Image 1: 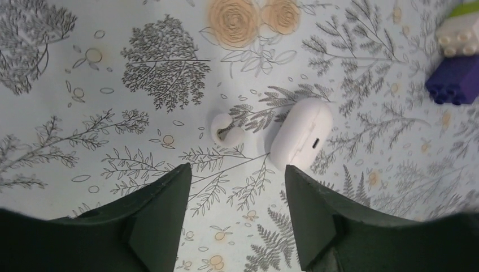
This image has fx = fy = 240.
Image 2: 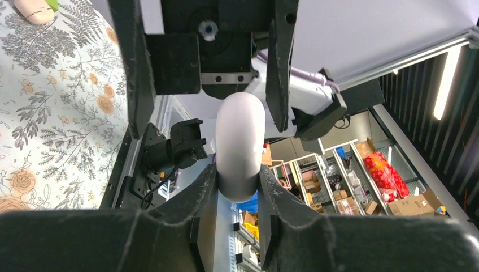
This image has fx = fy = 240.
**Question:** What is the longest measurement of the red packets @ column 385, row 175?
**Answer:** 748 millimetres.

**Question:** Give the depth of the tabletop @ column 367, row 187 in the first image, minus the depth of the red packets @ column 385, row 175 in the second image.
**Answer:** -3358 millimetres.

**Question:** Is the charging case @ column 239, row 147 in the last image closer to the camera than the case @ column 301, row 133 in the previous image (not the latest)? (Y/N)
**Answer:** Y.

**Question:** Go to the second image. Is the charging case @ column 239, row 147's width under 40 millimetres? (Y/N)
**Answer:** Y.

